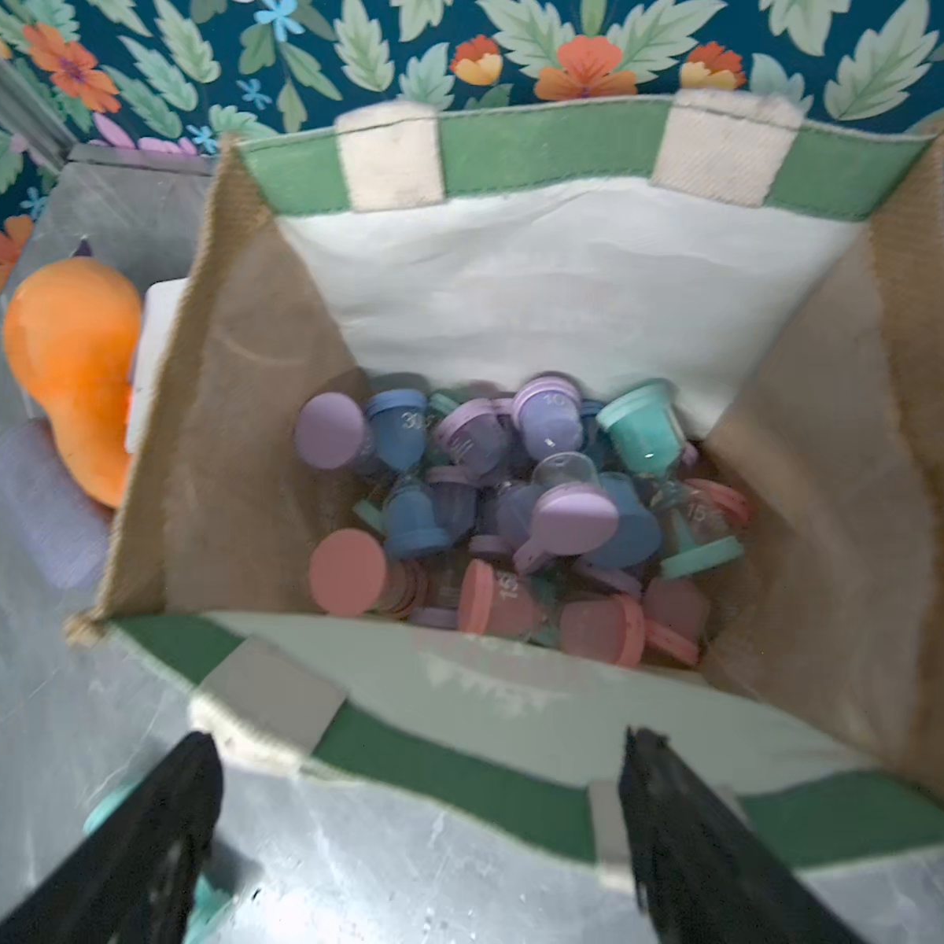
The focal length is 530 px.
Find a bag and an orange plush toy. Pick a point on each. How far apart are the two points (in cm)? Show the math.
Bag: pixel (702, 241), depth ≈ 20.5 cm
Orange plush toy: pixel (73, 309), depth ≈ 40.3 cm
Gap in the image plane ≈ 36.6 cm
Depth gap = 40.3 − 20.5 = 19.8 cm
Straight-line distance = √(gap in the image plane² + depth gap²) = √(36.6² + 19.8²) = 41.6 cm
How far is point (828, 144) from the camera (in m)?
0.162
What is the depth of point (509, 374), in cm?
33.5
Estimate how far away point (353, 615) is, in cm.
27.6
